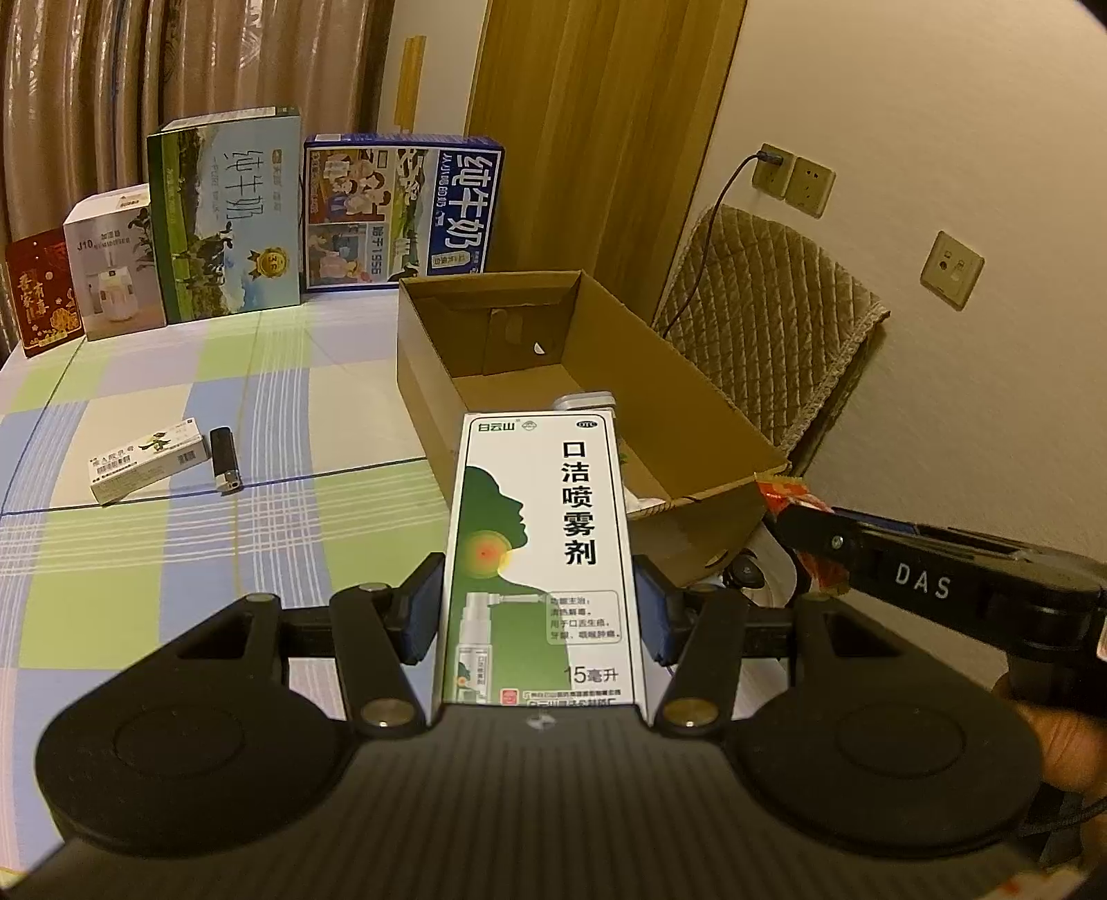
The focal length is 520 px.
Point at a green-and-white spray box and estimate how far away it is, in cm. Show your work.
Location: (544, 554)
Opposite edges: (447, 544), (631, 556)
Size in pixels = √((631 − 447)² + (556 − 544)²) = 184 px
Physical size ≈ 5.3 cm
Distance = focal length × physical size ÷ size in pixels = 520 × 5.3 ÷ 184 = 15.0 cm
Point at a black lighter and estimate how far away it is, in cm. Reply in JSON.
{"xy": [225, 467], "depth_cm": 41.7}
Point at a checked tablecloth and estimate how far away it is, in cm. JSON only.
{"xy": [208, 554], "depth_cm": 35.3}
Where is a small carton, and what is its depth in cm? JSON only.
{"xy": [149, 460], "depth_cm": 37.3}
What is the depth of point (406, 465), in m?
0.477
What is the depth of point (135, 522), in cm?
35.2
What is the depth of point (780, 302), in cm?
77.7
